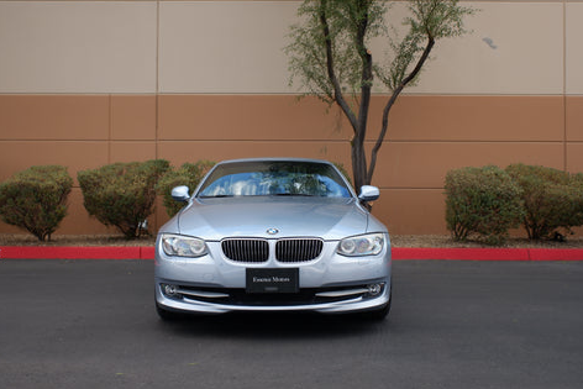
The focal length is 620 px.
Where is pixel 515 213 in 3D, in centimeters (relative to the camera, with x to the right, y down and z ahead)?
(369, 31, 1028)

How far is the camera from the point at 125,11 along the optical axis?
12775 millimetres

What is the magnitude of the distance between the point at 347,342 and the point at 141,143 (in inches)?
355

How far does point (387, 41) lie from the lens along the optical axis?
12.7 m

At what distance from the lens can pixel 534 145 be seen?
12691 mm

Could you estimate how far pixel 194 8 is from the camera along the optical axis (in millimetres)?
12775

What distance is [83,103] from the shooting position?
41.7 feet

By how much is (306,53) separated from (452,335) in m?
7.64

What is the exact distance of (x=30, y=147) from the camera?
500 inches

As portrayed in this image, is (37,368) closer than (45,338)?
Yes

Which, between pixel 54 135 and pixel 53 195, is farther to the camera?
pixel 54 135

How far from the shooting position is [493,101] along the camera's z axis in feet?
41.7

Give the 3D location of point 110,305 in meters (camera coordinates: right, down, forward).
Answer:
(-1.78, 1.09, 6.05)

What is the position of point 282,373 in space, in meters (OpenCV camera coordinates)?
(-0.06, 1.13, 3.90)

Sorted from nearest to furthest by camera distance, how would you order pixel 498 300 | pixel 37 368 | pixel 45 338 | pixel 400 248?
pixel 37 368
pixel 45 338
pixel 498 300
pixel 400 248

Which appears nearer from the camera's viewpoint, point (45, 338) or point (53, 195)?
point (45, 338)

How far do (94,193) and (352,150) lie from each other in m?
4.75

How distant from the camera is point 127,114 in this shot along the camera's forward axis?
12719 mm

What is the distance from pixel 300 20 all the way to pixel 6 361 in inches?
393

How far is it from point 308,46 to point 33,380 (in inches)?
341

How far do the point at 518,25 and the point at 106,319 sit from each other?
10.6 m

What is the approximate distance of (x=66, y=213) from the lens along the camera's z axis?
10.8 metres

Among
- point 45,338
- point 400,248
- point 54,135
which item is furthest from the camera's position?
point 54,135
